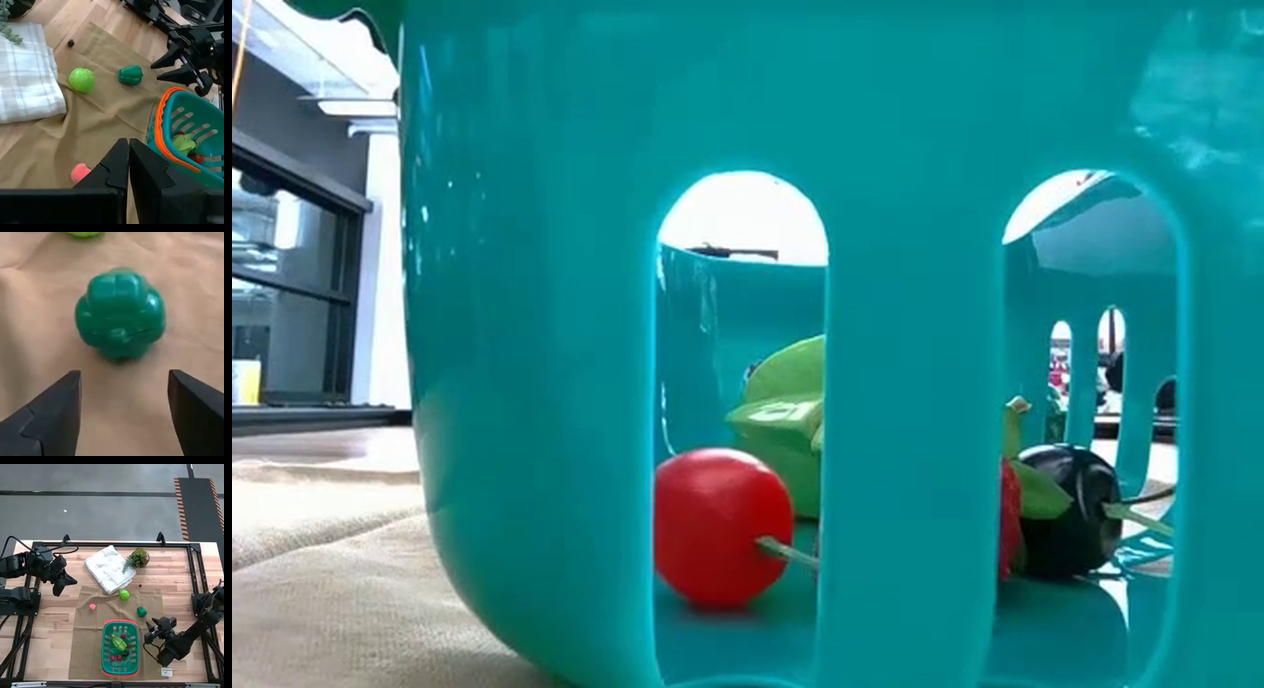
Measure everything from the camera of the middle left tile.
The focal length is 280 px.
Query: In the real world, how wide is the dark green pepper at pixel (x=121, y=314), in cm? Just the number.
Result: 4.5
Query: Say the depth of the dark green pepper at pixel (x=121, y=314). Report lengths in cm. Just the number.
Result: 13.7
